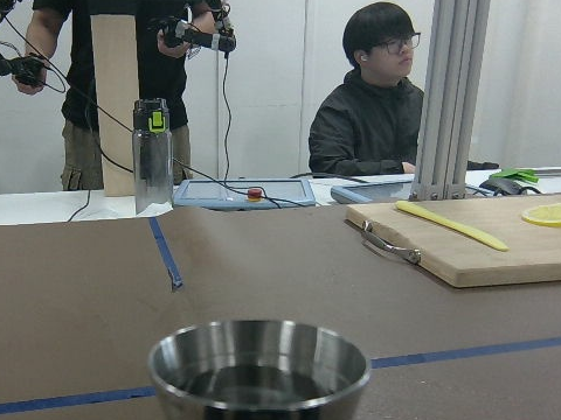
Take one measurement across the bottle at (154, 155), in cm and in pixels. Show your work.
Actual size ≈ 6.4 cm
Edges: (134, 156), (171, 155)
Size in pixels = sqrt((171 - 134)^2 + (156 - 155)^2) = 37 px
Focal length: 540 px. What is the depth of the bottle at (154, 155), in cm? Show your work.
Depth = focal length * actual size / size in pixels = 540 * 6.4 / 37 = 93.4 cm
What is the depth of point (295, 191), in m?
1.182
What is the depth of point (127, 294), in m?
0.462
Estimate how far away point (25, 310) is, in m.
0.431
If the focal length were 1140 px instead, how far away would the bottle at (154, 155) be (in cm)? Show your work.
Depth = focal length * actual size / size in pixels = 1140 * 6.4 / 37 = 197.2 cm
